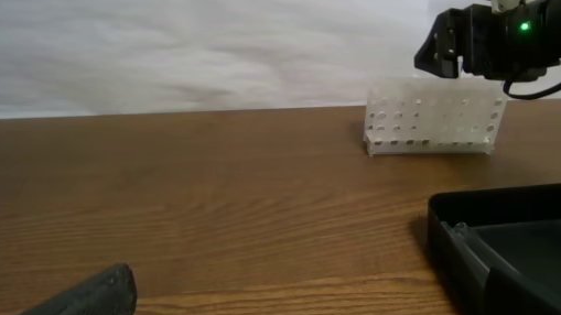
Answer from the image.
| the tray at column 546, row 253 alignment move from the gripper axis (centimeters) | right 21.8 and down 16.3 |
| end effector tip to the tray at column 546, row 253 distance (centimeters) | 34.1 |
